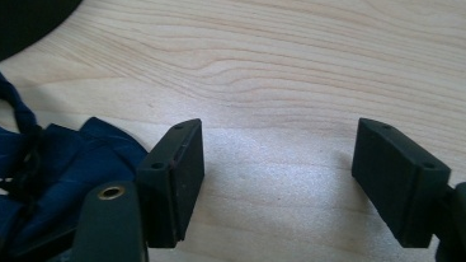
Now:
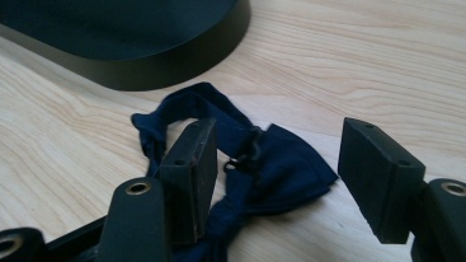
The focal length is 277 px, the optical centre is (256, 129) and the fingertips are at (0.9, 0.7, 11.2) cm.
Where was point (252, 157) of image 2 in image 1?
[29, 172]
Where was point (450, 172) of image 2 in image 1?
[320, 157]
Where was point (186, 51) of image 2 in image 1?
out of view
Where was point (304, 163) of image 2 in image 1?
[123, 169]
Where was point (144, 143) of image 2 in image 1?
out of view
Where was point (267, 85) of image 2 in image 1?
[100, 66]
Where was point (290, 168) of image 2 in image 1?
[100, 180]
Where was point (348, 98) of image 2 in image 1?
[203, 74]
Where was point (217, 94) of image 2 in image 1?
[4, 83]
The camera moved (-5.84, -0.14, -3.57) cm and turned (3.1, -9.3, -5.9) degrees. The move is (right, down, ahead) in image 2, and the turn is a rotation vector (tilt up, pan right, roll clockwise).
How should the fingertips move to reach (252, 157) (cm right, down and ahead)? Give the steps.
Same point in image 1: (29, 172)
Lens distortion: small
Without the rotation = (29, 172) rotated by (-3.1, 9.3, 5.9) degrees = (91, 163)
Disparity in x = 91 - 252 = -161 px
Pixels from centre = 91 - 256 = -165 px
Depth = (focal length * move right - pixels from centre * move ahead) / disparity = (277 * (-5.84) - (-165) * (-3.57)) / (-161) = (-1617.68 - 589.05) / (-161) = -2206.73 / (-161) = 13.7 cm
Right of the camera = (x - centre x) * depth / focal length = (252 - 256) * 13.7 / 277 = -0.2 cm
Down from the camera = (y - centre y) * depth / focal length = (157 - 129) * 13.7 / 277 = 1.4 cm
From the fingertips = (right, down, depth) - fingertips = (-0.2, 1.4, 13.7) - (0.9, 0.7, 11.2) = (-1.1, 0.7, 2.5) cm
If I closed now, would that point be between the fingertips? no
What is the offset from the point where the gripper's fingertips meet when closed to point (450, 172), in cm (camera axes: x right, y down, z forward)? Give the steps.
Same point in image 1: (320, 157)
Lens distortion: small
Without the rotation = (320, 157) rotated by (-3.1, 9.3, 5.9) degrees = (366, 183)
Disparity in x = 366 - 450 = -84 px
Pixels from centre = 366 - 256 = 110 px
Depth = (focal length * move right - pixels from centre * move ahead) / disparity = (277 * (-5.84) - 110 * (-3.57)) / (-84) = (-1617.68 - (-392.7)) / (-84) = -1224.98 / (-84) = 14.6 cm
Right of the camera = (x - centre x) * depth / focal length = (450 - 256) * 14.6 / 277 = 10.2 cm
Down from the camera = (y - centre y) * depth / focal length = (172 - 129) * 14.6 / 277 = 2.3 cm
From the fingertips = (right, down, depth) - fingertips = (10.2, 2.3, 14.6) - (0.9, 0.7, 11.2) = (9.3, 1.6, 3.4) cm
If I closed now, would that point be between the fingertips? no
